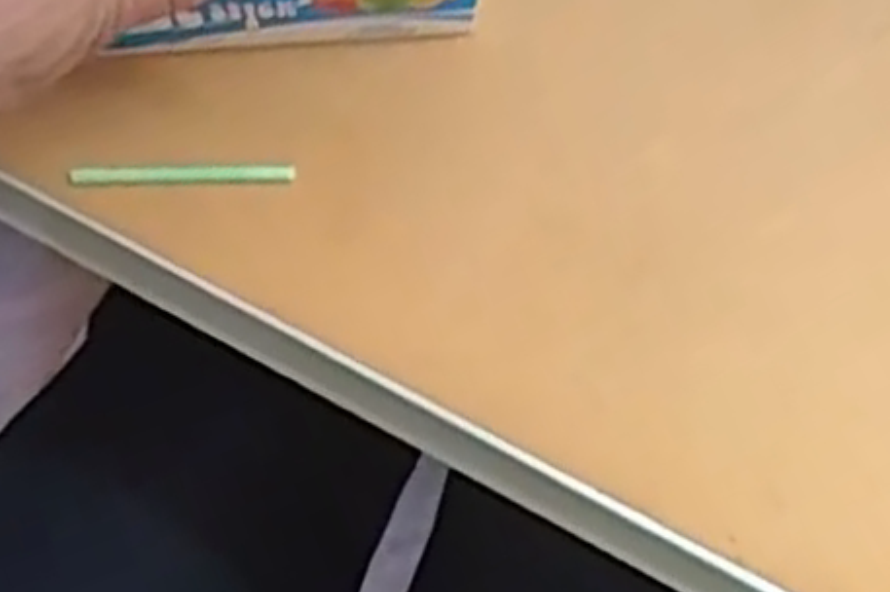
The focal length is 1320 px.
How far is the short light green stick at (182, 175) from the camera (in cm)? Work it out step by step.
Edges: (66, 178), (296, 174)
Actual size ≈ 6.2 cm
Size in pixels = √((296 − 66)² + (178 − 174)²) = 230 px
Distance from the camera = focal length × actual size / size in pixels = 1320 × 6.2 / 230 = 35.6 cm
